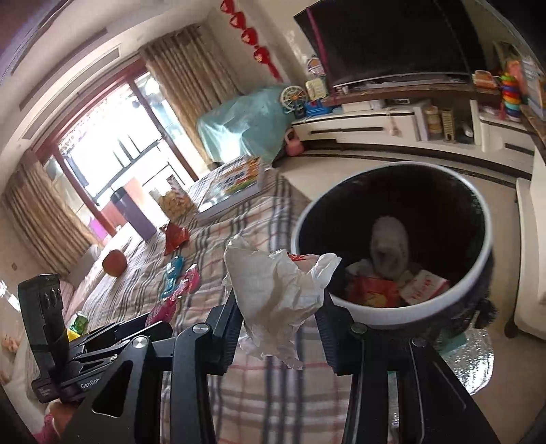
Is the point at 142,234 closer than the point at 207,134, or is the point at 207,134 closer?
the point at 142,234

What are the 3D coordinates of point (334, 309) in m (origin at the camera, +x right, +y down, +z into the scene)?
(0.026, 0.034, 0.089)

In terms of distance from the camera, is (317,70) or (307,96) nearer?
(317,70)

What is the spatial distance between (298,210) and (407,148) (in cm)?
120.9

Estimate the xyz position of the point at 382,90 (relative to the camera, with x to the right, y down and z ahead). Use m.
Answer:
(0.643, -0.882, 0.942)

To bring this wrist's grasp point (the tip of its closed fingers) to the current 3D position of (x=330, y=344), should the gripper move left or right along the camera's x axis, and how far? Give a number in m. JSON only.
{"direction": "right", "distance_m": 0.020}

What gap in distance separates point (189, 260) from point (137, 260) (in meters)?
0.31

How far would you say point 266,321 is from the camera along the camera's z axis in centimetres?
9.7

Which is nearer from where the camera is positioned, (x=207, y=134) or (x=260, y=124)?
(x=260, y=124)

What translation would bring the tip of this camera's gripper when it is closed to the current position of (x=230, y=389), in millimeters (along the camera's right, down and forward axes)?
(-43, 101, 16)

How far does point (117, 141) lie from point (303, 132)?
11.188 ft

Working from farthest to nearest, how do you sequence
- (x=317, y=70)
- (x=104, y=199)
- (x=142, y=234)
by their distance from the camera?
(x=104, y=199) > (x=317, y=70) > (x=142, y=234)

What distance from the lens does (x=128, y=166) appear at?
3.04 m

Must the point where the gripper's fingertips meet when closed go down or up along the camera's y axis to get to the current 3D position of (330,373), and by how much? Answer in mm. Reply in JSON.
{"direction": "down", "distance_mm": 66}

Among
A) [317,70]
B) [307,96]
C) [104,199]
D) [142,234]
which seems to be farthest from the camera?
[104,199]

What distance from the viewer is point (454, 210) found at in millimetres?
178

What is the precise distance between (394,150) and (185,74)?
2488 mm

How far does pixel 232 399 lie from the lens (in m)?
0.14

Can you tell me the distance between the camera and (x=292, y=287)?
0.10m

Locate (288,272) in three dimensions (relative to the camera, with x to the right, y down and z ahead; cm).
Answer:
(0.5, 1.9, 10.4)

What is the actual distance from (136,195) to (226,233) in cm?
383.8

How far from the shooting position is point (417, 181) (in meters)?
0.21

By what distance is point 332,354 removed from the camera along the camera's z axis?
6.8 centimetres

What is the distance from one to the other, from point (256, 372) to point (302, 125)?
6.160 ft

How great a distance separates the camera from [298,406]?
0.11m

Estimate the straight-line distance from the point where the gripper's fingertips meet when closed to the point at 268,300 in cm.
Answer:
3.3

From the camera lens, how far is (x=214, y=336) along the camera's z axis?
0.244 feet
